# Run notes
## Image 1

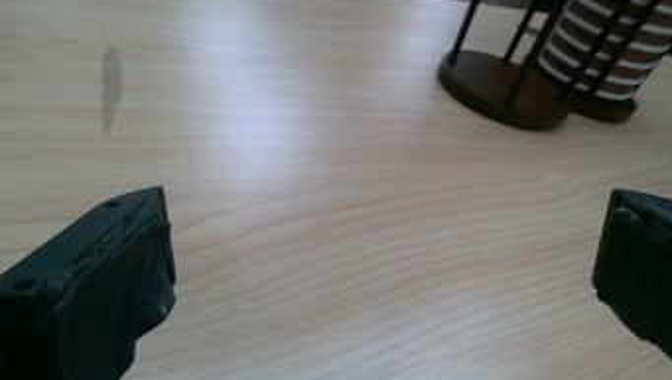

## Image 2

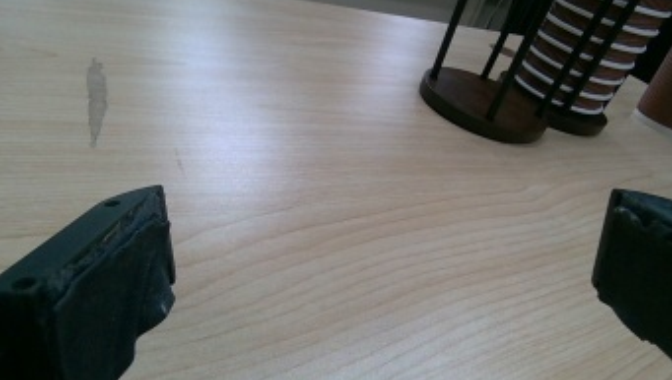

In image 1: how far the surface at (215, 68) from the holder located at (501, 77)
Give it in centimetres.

I get 22.1 centimetres.

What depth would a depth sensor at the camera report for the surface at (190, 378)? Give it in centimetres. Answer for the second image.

The surface at (190, 378) sits about 12.0 centimetres away.

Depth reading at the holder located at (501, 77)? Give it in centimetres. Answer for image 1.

34.2 centimetres or so.

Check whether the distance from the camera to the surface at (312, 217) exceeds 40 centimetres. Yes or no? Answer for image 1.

No.

